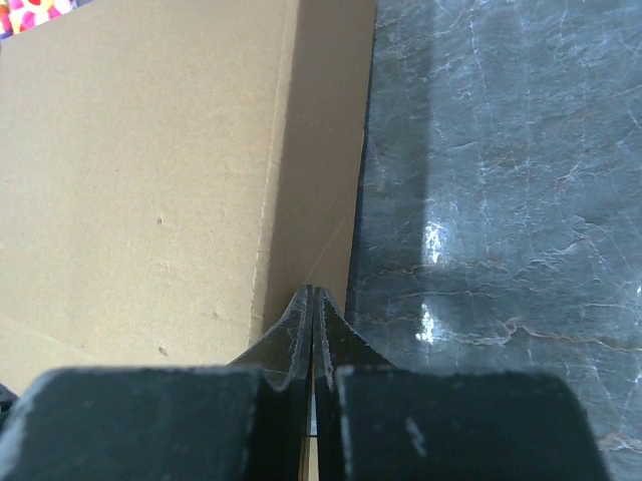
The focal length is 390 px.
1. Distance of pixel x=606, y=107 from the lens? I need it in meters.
0.133 m.
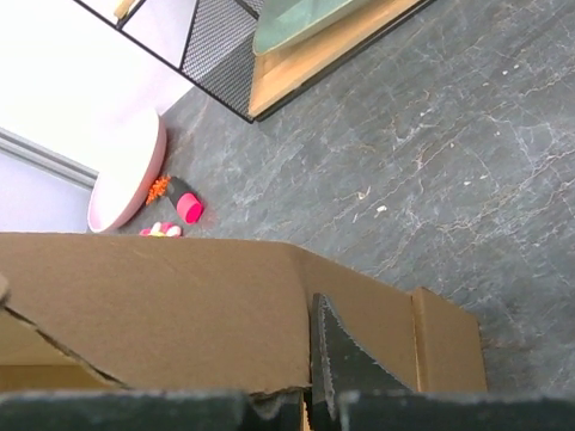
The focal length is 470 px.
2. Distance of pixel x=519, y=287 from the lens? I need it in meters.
0.229 m.
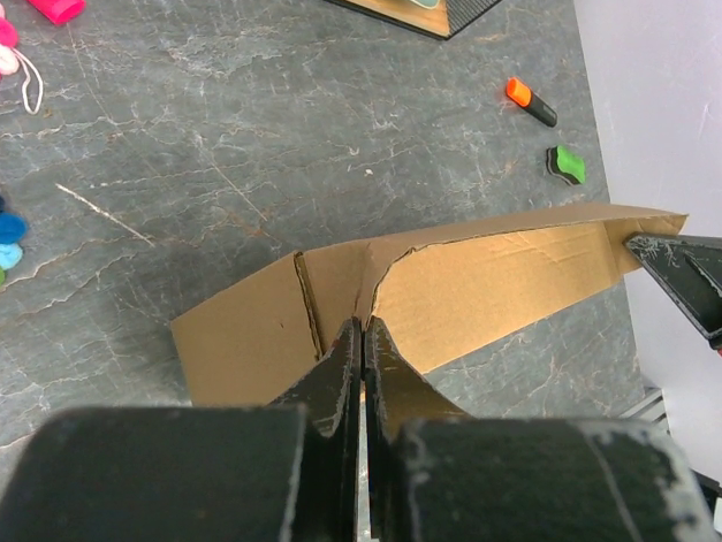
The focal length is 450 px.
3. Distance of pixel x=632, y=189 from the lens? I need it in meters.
0.734 m.
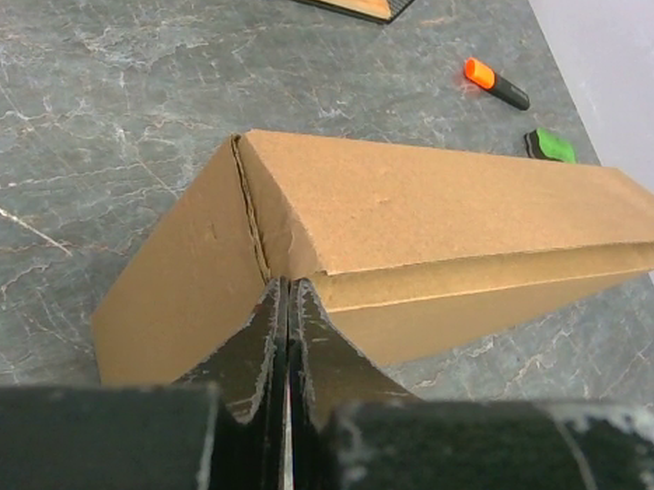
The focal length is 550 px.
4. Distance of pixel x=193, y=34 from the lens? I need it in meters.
0.409 m.
